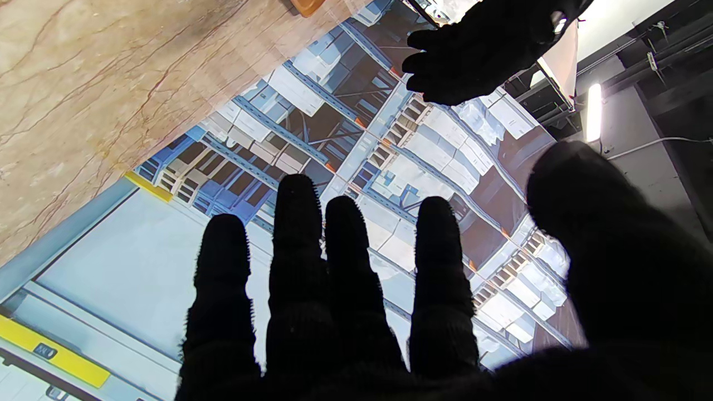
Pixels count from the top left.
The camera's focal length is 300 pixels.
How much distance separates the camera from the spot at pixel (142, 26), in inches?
9.6
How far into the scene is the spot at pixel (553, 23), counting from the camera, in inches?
9.0
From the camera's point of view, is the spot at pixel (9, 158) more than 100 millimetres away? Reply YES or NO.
YES
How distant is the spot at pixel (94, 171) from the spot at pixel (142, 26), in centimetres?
19.9
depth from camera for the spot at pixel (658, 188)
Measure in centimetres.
286.8
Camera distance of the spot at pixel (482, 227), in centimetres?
71.5
